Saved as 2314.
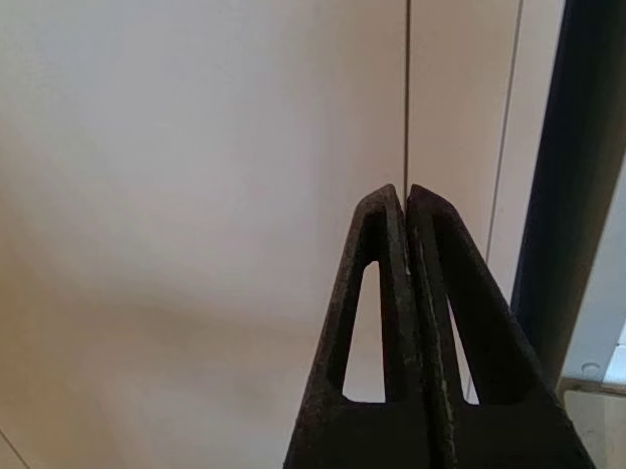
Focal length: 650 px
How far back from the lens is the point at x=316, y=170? 374 mm.
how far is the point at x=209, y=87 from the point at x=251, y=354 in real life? 231 mm.
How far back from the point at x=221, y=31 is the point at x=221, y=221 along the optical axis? 89 mm.
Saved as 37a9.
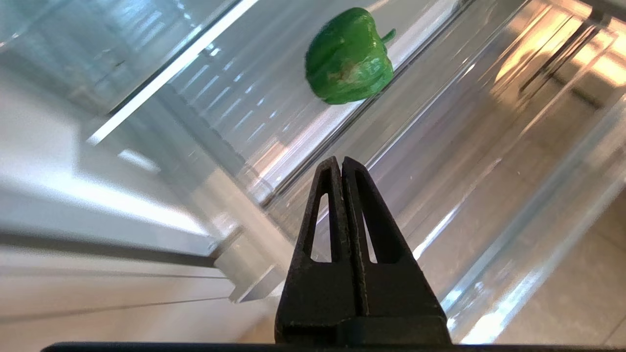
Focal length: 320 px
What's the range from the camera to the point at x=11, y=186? 187 mm.
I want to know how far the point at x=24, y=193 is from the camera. 194 mm.
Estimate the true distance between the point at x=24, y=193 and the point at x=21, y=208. 9 mm.
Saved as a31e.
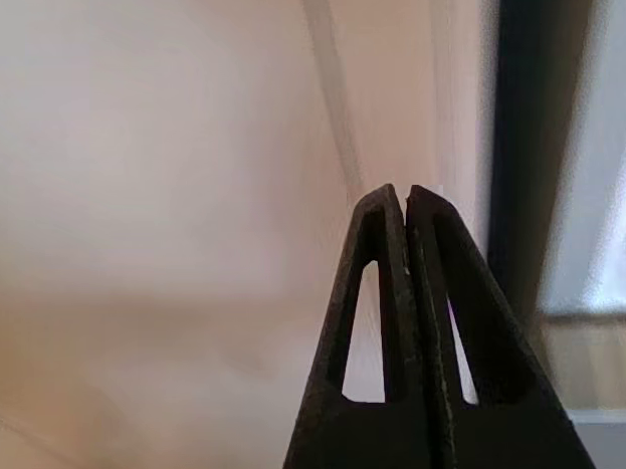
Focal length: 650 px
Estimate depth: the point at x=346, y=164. 339 mm.
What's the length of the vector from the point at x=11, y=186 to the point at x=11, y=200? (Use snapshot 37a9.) 10 mm.
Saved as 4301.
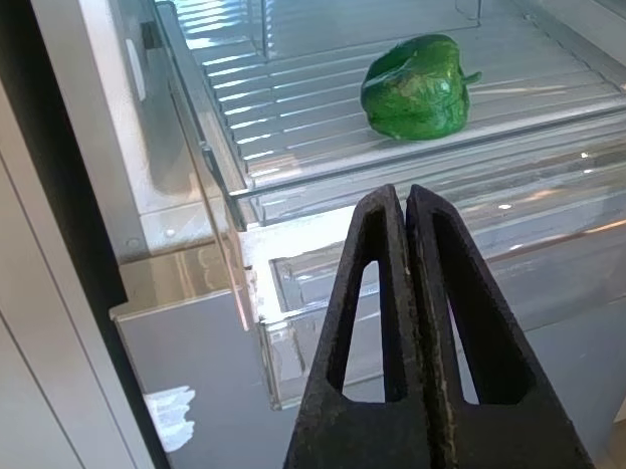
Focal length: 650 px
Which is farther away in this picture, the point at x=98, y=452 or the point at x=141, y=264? The point at x=98, y=452.
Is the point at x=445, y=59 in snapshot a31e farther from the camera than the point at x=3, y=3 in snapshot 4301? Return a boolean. False
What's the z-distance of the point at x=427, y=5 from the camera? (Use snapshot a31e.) 258 mm.
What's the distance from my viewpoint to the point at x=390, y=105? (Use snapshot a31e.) 304 mm.
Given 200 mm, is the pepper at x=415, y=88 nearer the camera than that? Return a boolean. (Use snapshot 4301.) False
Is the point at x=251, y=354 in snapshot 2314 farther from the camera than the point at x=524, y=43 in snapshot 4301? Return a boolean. False
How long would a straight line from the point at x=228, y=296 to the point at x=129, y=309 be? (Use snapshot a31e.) 81 mm.
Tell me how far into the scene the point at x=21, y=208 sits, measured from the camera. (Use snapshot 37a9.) 194 mm.
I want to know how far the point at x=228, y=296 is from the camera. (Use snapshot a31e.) 460 mm.
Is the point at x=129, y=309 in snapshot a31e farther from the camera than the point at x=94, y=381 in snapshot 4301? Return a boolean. False
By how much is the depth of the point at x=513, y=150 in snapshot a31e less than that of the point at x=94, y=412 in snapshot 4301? 305 mm.
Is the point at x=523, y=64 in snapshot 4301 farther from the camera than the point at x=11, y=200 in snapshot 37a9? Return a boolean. True
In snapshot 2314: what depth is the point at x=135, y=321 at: 512 mm.
